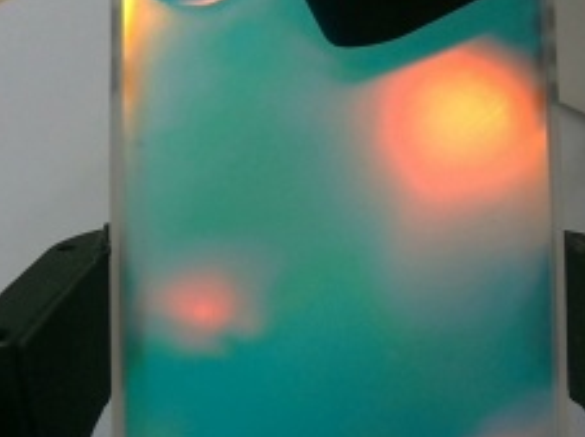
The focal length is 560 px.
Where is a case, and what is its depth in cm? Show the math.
Location: (332, 301)
Edge pixels: (115, 222), (552, 222)
Size in pixels = 552 - 115 = 437 px
Real size ~ 6.4 cm
Distance = focal length * real size / size in pixels = 560 * 6.4 / 437 = 8.2 cm
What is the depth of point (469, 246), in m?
0.081
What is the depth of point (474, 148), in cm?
8.2
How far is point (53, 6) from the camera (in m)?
0.348
